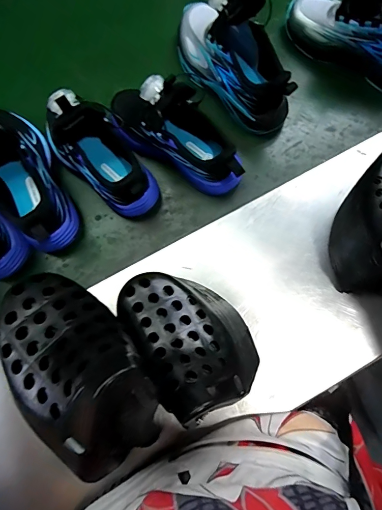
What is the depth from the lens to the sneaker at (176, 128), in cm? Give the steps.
Edge pixels: (144, 80), (223, 195)
True size parallel to the image plane ≈ 16.6 cm
Size in the image = √((223 − 144)² + (195 − 80)²) = 140 px
Focal length ≈ 370 px
Depth = focal length × true size / size in the image = 370 × 16.6 / 140 = 43.9 cm
